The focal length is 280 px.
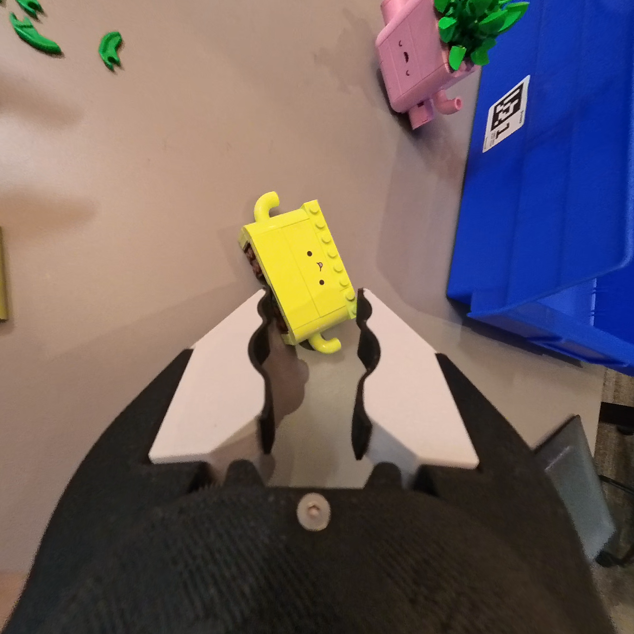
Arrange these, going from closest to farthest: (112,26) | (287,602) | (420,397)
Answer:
1. (287,602)
2. (420,397)
3. (112,26)

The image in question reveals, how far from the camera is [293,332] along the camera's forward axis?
0.455 feet

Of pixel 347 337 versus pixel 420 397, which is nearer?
pixel 420 397

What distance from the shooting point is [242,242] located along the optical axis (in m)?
0.149

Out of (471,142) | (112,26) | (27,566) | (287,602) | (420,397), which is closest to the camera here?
(287,602)

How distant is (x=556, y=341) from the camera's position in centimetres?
18.6

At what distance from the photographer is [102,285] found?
0.132m

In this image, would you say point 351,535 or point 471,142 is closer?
point 351,535

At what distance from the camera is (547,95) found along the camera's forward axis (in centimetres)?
17.0

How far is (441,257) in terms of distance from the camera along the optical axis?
0.214 meters

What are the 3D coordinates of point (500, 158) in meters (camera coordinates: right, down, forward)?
(0.126, -0.109, 0.194)

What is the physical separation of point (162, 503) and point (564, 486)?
1.026 ft

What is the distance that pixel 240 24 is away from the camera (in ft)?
0.541

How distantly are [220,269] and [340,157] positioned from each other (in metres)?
0.109

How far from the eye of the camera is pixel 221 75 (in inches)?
6.26

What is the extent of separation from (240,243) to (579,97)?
19.5cm

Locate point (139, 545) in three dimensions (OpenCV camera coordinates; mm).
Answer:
(-29, 37, 46)

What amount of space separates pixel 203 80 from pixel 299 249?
11.1 cm

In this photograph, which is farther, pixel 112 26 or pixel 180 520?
pixel 112 26

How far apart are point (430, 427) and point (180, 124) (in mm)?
182

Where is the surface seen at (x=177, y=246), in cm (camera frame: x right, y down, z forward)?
(-7.2, -3.6, 14.5)

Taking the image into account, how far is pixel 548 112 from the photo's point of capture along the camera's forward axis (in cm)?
16.6
